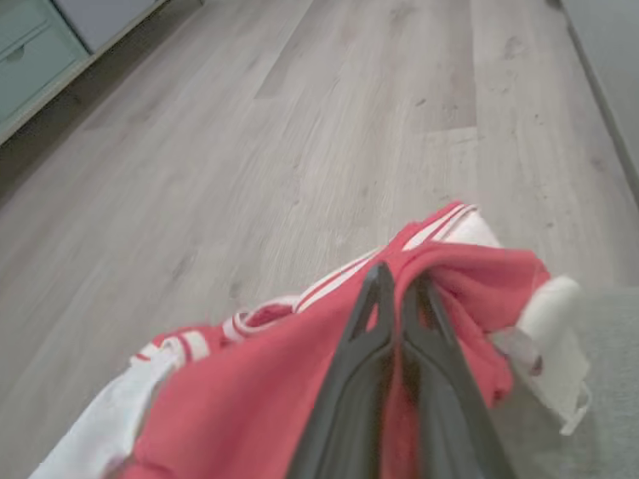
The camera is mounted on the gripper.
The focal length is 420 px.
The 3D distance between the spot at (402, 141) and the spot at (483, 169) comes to 0.24 m.
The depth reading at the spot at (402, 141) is 1.03 m.
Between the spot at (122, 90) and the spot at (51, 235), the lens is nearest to the spot at (51, 235).
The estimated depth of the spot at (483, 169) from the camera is 0.87 m.
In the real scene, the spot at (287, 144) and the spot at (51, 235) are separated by 0.71 m, point to point.
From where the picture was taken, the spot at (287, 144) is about 1.21 m away.
